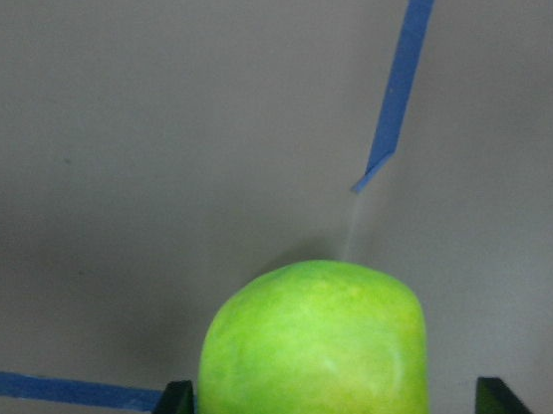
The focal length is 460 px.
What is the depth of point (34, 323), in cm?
17.9
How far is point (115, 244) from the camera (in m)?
0.178
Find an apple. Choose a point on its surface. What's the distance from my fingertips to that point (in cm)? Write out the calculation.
Where the fingertips would meet: pixel (331, 389), depth ≈ 16.0 cm
Apple: pixel (311, 375), depth ≈ 14.2 cm
Forward = object depth − fingertip depth = 14.2 − 16.0 = -1.8 cm
Right of the fingertips ≈ -0.8 cm
Down from the fingertips ≈ -1.1 cm
Distance = √(forward² + right² + down²) = √((-1.8)² + (-0.8)² + (-1.1)²) = 2.3 cm
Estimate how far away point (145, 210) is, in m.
0.177
